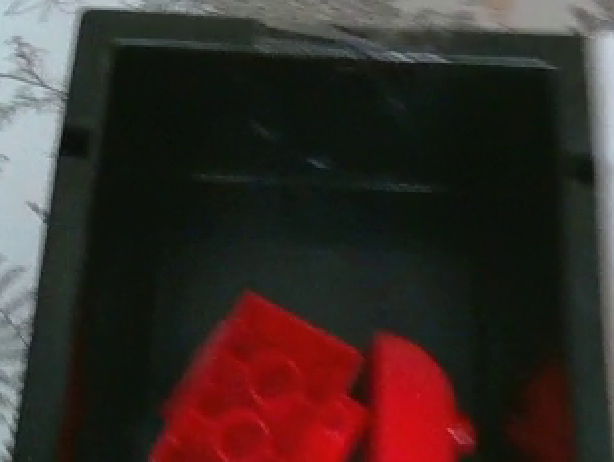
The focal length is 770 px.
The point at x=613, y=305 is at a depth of 16.0 centimetres.
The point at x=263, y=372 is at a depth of 18.8 centimetres.
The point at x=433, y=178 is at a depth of 23.8 centimetres.
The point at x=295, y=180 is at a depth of 24.5 centimetres.
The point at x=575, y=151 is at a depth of 17.0 centimetres.
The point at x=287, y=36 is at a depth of 17.9 centimetres.
